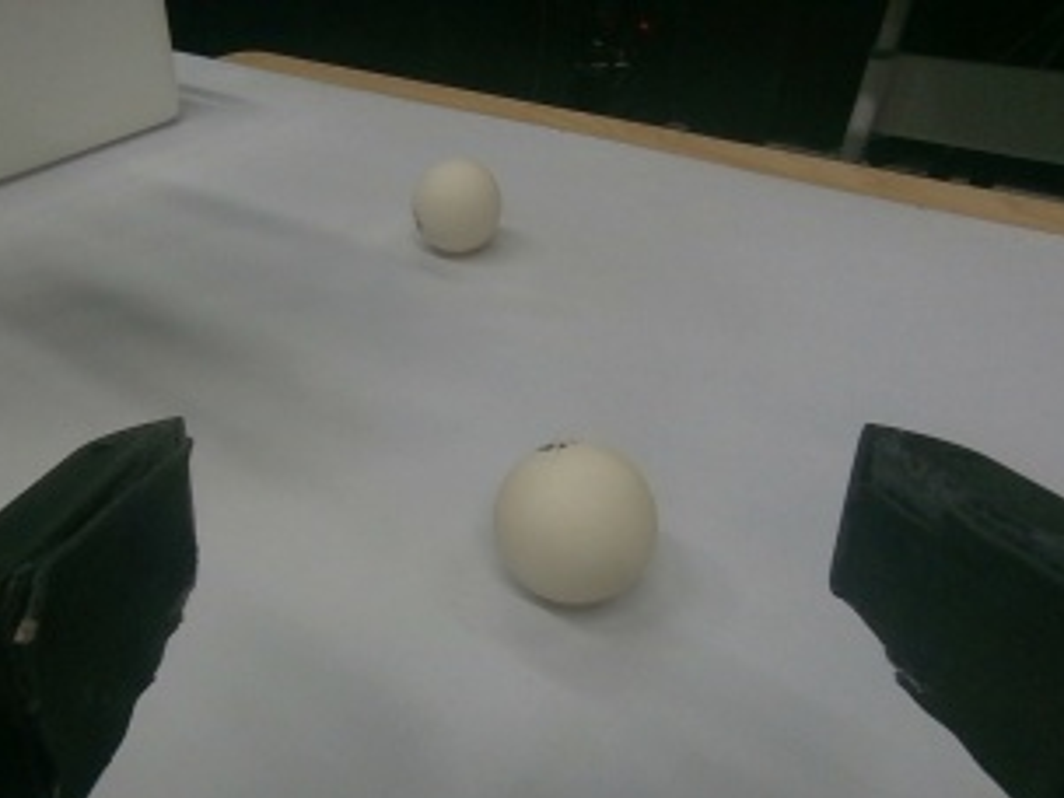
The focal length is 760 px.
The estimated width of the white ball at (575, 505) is 3.8 cm.
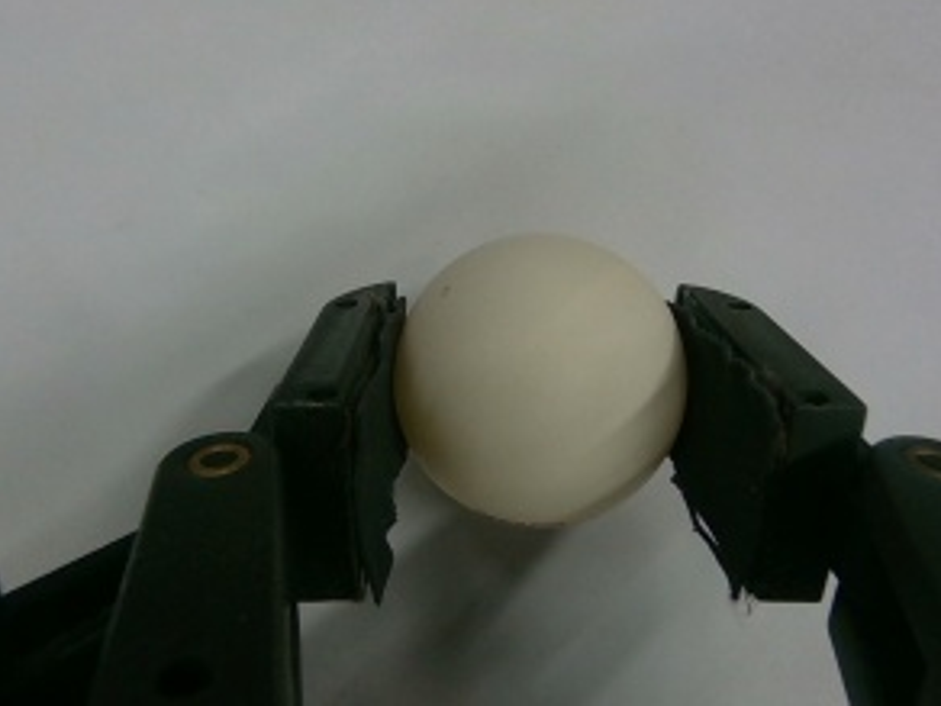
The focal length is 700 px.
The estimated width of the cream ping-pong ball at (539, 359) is 3.4 cm.
